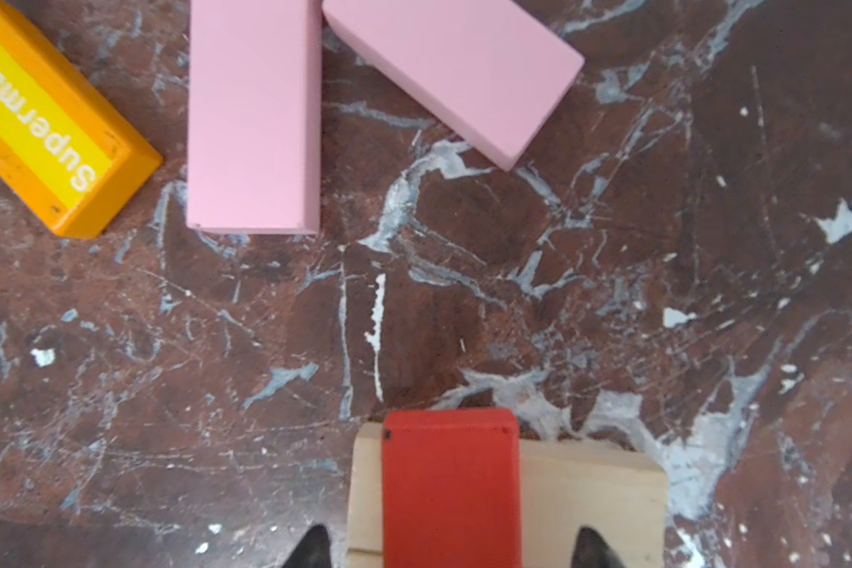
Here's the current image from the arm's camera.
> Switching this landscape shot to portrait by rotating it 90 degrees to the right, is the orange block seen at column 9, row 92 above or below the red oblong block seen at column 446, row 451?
Above
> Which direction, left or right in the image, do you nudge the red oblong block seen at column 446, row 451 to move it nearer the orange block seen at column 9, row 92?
Left
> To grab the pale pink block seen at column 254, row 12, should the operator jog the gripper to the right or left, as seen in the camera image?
Left
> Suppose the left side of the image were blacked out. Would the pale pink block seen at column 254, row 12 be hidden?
Yes
